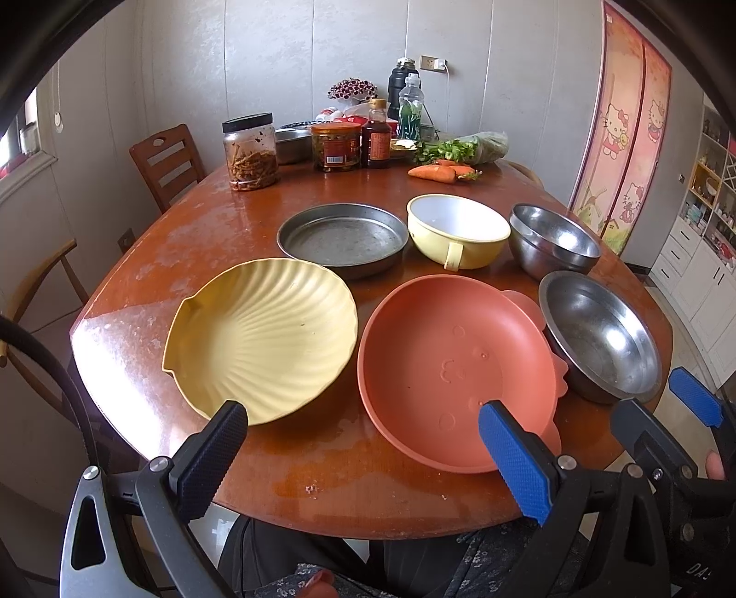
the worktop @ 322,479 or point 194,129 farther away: point 194,129
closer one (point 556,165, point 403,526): point 403,526
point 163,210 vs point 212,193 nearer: point 212,193
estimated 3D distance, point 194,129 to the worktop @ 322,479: 149.8 centimetres
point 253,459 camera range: 14.4 centimetres
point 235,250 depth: 29.7 centimetres
